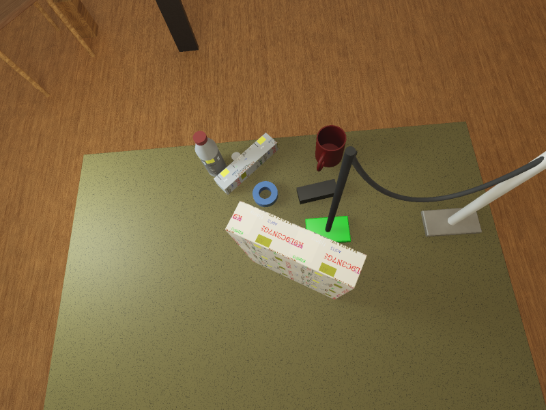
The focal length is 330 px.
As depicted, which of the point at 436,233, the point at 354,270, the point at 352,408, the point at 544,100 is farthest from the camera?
the point at 544,100

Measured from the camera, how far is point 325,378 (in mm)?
698

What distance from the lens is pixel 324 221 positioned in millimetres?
794

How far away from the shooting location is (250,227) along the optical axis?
50.4cm

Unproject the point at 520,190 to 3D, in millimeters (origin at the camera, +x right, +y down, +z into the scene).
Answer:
(1206, -68, 1597)

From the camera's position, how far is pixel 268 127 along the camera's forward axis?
6.015 feet

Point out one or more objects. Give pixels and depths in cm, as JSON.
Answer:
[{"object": "bottle", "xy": [209, 154], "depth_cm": 76.3}, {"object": "box", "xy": [295, 251], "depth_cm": 48.6}]

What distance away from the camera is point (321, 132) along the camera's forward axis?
0.81 metres

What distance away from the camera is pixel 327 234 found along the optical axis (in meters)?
0.78

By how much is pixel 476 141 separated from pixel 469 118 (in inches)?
5.55

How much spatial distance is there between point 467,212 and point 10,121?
2.46 metres

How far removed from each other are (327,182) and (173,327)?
502mm

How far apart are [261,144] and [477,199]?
0.50 metres

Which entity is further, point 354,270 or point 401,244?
point 401,244

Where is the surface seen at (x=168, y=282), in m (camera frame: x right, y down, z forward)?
(-0.254, 0.187, 0.793)

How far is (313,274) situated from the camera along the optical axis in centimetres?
51.9

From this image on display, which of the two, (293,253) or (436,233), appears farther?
(436,233)

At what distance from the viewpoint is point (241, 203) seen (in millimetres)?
518
